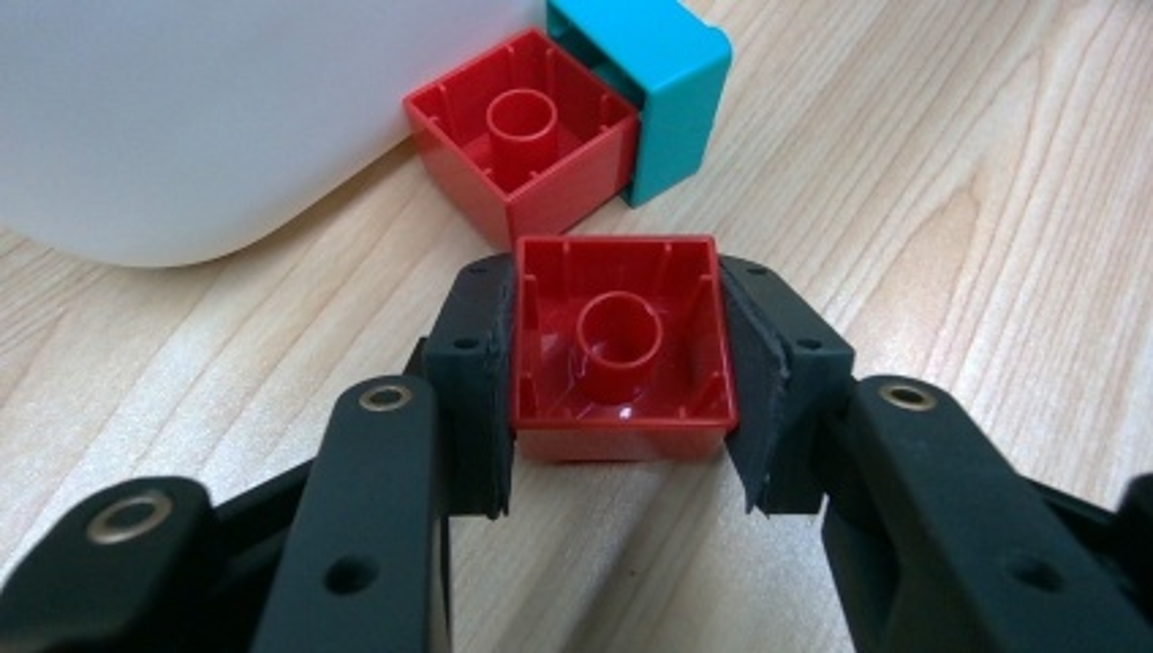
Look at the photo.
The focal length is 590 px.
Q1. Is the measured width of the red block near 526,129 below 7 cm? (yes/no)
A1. Yes.

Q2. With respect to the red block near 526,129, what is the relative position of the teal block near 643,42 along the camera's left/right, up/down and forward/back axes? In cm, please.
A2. 2.2 cm to the right, 1.2 cm up, 1.2 cm back.

